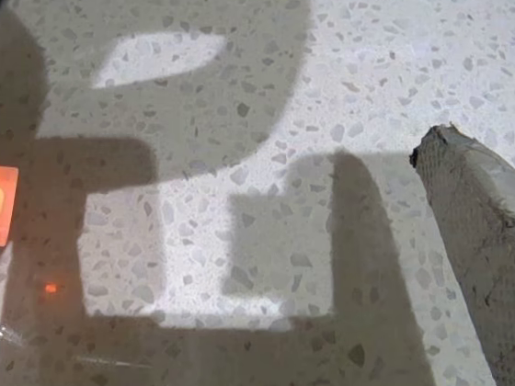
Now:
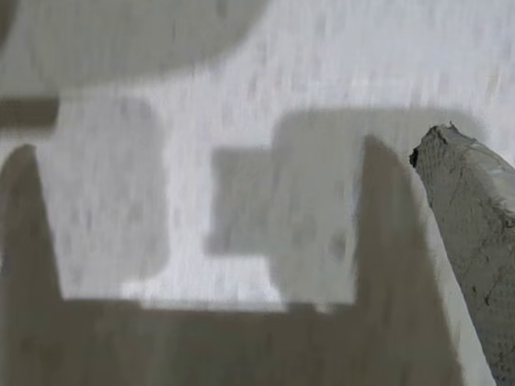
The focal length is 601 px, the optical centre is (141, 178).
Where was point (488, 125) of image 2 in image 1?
hidden
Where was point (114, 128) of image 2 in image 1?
[137, 223]
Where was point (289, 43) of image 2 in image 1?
[307, 143]
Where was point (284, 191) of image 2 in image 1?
[303, 291]
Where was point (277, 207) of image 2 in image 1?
[296, 307]
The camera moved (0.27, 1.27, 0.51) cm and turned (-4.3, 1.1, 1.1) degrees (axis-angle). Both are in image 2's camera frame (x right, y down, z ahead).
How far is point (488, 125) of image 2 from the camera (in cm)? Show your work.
Match in image 1: hidden, so can't triangulate
Estimated depth ≈ 14.2 cm
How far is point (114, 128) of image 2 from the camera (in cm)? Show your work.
Match in image 1: (137, 223)
Lens distortion: small
Without the rotation = (137, 223) rotated by (4.3, -1.1, -1.1) degrees = (126, 178)
Disparity in y = 178 - 128 = 50 px
Pixels from centre = 178 - 178 = 0 px
Depth = (focal length × move down - pixels from centre × move ahead) / disparity = (601 × 1.27 - 0 × 0.51) / 50 = (763.27 - 0) / 50 = 763.27 / 50 = 15.3 cm
